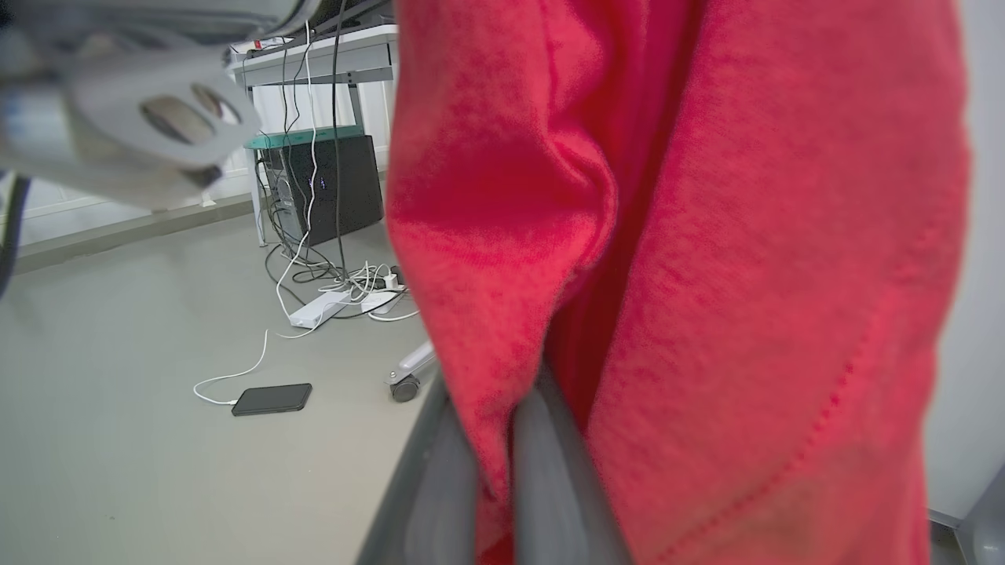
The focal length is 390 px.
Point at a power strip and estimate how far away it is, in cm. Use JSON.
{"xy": [322, 309], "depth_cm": 124.1}
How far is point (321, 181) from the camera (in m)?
1.792
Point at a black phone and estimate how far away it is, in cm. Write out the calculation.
Pixel: (270, 398)
Endpoints: (235, 403), (309, 396)
Apparent span = √((309 - 235)² + (403 - 396)²) = 74 px
Physical span ≈ 17.6 cm
Depth = focal length × physical span / apparent span = 390 × 17.6 / 74 = 92.8 cm
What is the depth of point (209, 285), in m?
1.520
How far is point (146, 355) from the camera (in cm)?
110.0
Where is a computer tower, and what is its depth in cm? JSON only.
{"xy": [329, 188], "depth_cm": 184.1}
